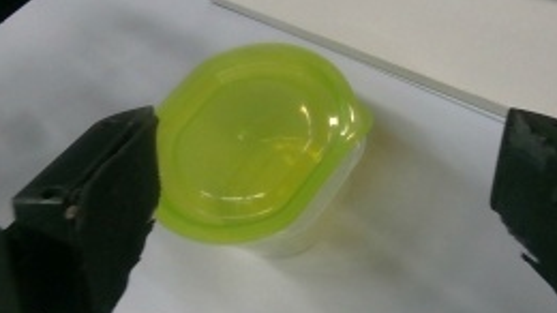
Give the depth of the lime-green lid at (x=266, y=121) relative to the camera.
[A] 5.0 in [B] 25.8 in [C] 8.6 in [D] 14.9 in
C
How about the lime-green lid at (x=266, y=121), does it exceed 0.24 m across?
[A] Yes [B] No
B
